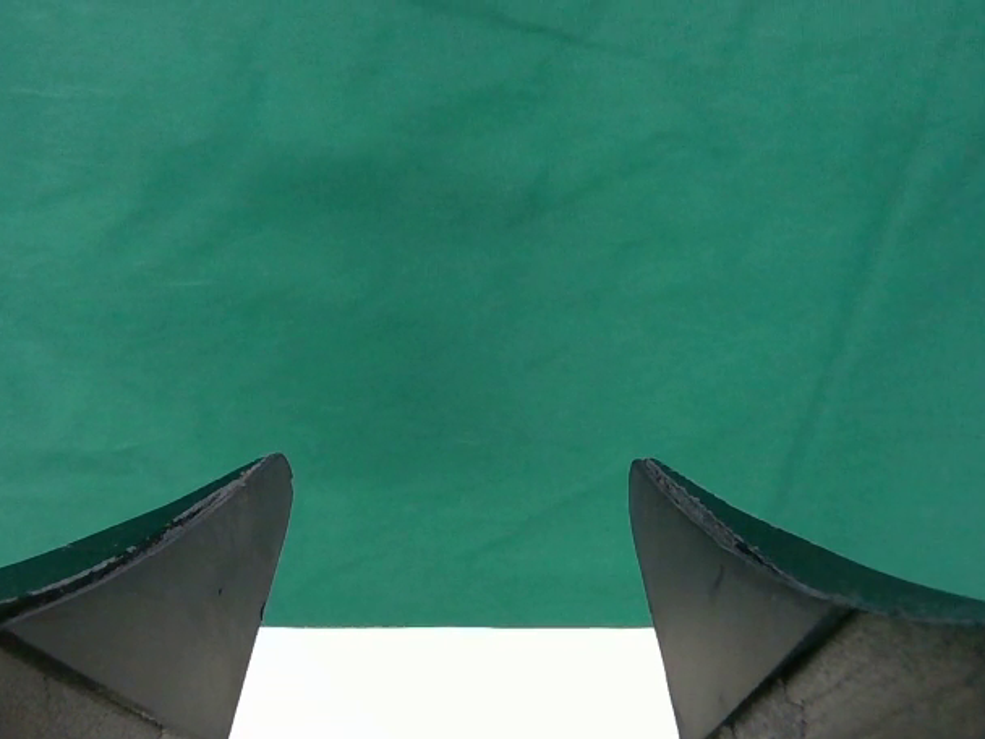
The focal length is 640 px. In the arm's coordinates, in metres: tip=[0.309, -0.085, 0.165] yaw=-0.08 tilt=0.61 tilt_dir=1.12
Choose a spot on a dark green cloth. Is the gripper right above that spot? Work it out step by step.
Dark green cloth: pixel (465, 255)
Where the gripper would land: (395, 333)
Error right in the picture ≈ 0.031 m
Error up in the picture ≈ 0.034 m
Picture right, in the arm's axes = (cos(yaw), sin(yaw)) = (cos(-0.08), sin(-0.08)) = (0.997, -0.080)
Picture up, in the arm's axes = (-sin(yaw), cos(yaw)) = (0.080, 0.997)
Move = error right · picture right + error up · picture up = 0.031 · (0.997, -0.080) + 0.034 · (0.080, 0.997) = (0.034, 0.031) m
New position = tip + move = (0.309, -0.085) + (0.034, 0.031) = (0.343, -0.054) m
Length of the move = √(0.034² + 0.031²) = 0.046 m
Lined up (within 0.02 m)? 0.046 ≥ 0.02, so no
